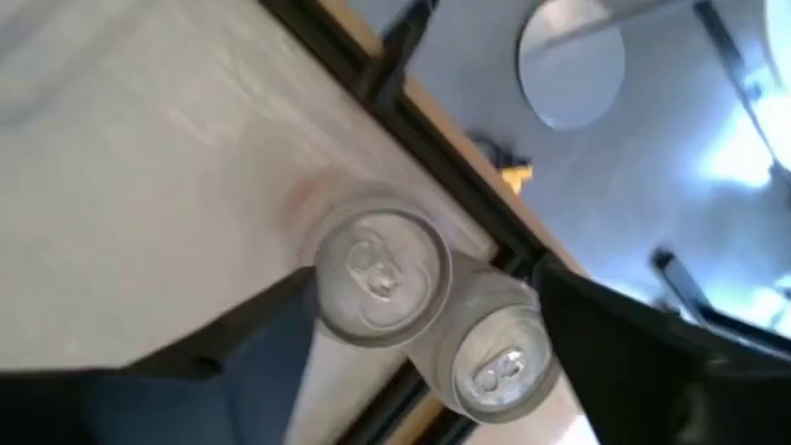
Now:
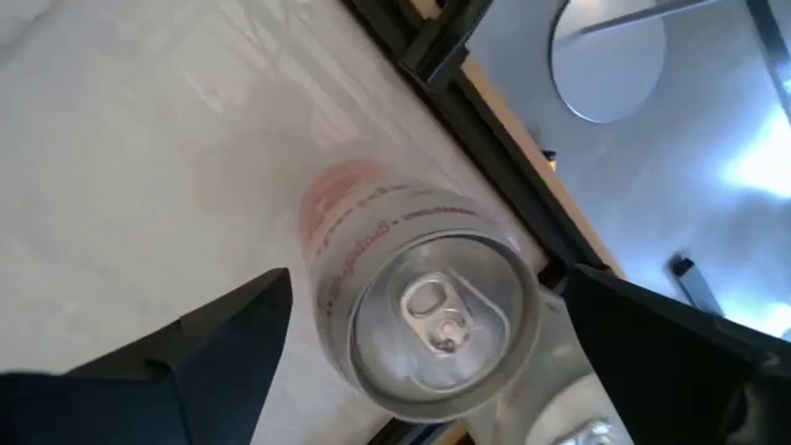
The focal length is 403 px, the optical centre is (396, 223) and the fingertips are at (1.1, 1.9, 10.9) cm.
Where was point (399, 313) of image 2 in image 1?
[345, 269]
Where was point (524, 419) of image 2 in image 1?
[452, 349]
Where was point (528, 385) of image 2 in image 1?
[452, 325]
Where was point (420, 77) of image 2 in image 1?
[371, 103]
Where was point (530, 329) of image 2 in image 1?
[450, 282]
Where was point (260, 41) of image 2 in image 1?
[247, 84]
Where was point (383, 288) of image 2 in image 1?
[332, 253]
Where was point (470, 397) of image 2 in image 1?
[406, 332]
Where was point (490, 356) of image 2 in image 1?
[418, 302]
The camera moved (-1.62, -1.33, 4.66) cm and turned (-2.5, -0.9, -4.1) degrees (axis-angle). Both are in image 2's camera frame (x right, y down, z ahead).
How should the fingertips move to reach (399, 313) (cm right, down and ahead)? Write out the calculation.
Match in image 1: (345, 269)
Lens distortion: small
Without the rotation = (345, 269) rotated by (2.5, 0.9, 4.1) degrees = (349, 248)
Disparity in y = 248 - 313 = -65 px
Pixels from centre = 248 - 223 = 25 px
Depth = (focal length * move down - pixels from centre * move ahead) / disparity = (403 * (-1.33) - 25 * 4.66) / (-65) = (-535.99 - 116.5) / (-65) = -652.49 / (-65) = 10.0 cm
Right of the camera = (x - centre x) * depth / focal length = (399 - 396) * 10.0 / 403 = 0.1 cm
Down from the camera = (y - centre y) * depth / focal length = (313 - 223) * 10.0 / 403 = 2.2 cm
From the fingertips = (right, down, depth) - fingertips = (0.1, 2.2, 10.0) - (1.1, 1.9, 10.9) = (-1.0, 0.3, -0.9) cm
Between the fingers? yes
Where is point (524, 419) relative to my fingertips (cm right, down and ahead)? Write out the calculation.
Match in image 1: (452, 349)
Lens distortion: small
Without the rotation = (452, 349) rotated by (2.5, 0.9, 4.1) degrees = (449, 334)
Disparity in y = 334 - 419 = -85 px
Pixels from centre = 334 - 223 = 111 px
Depth = (focal length * move down - pixels from centre * move ahead) / disparity = (403 * (-1.33) - 111 * 4.66) / (-85) = (-535.99 - 517.26) / (-85) = -1053.25 / (-85) = 12.4 cm
Right of the camera = (x - centre x) * depth / focal length = (524 - 396) * 12.4 / 403 = 3.9 cm
Down from the camera = (y - centre y) * depth / focal length = (419 - 223) * 12.4 / 403 = 6.0 cm
From the fingertips = (right, down, depth) - fingertips = (3.9, 6.0, 12.4) - (1.1, 1.9, 10.9) = (2.8, 4.1, 1.5) cm
Between the fingers? no
